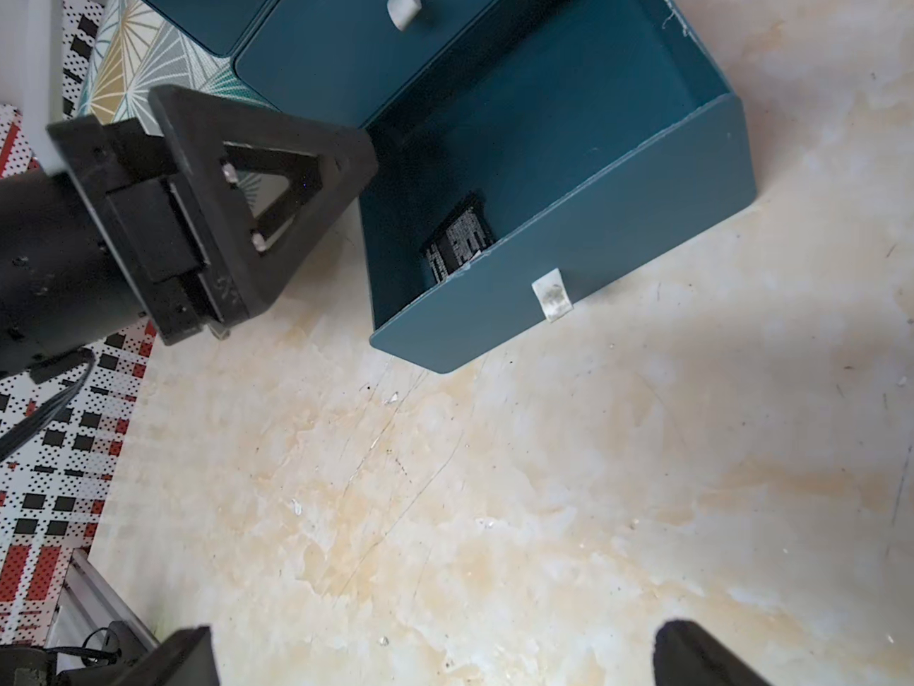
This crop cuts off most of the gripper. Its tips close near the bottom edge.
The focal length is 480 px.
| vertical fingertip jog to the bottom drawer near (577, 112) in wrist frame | Up by 10.1 centimetres. |
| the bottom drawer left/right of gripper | Right. |
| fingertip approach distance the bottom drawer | 26.2 centimetres. |
